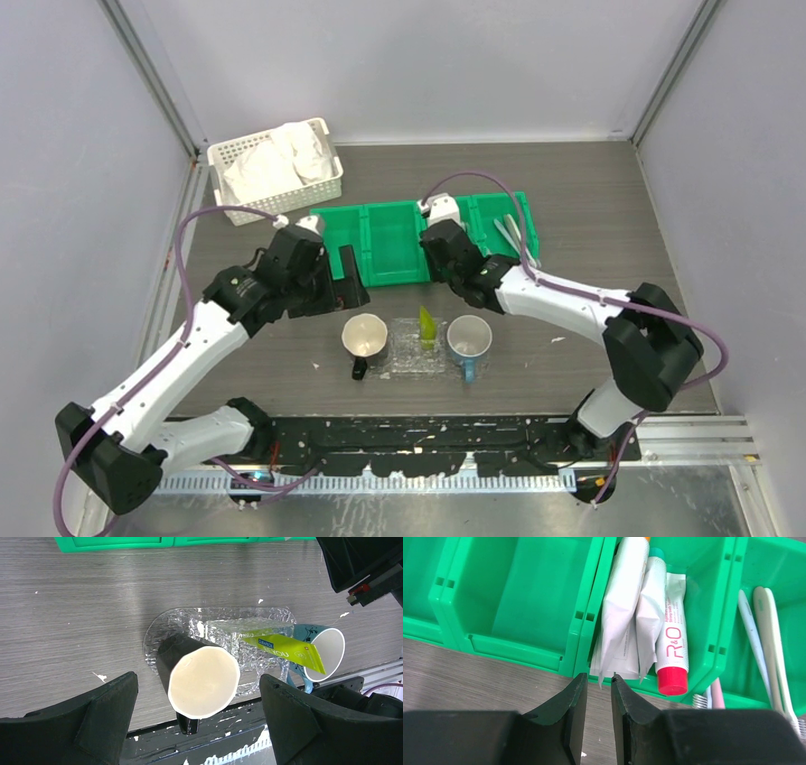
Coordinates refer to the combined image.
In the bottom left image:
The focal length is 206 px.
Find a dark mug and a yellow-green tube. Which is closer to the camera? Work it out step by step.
Dark mug: at (182, 651), depth ≈ 20.8 cm
Yellow-green tube: at (285, 649), depth ≈ 24.9 cm
Depths: 20.8 < 24.9
Closer: dark mug
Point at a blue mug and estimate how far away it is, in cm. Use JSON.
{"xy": [328, 648], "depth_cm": 32.1}
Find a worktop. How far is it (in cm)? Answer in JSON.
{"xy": [71, 608], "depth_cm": 25.1}
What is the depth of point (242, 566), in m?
0.324
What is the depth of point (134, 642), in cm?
29.2
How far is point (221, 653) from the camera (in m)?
0.215
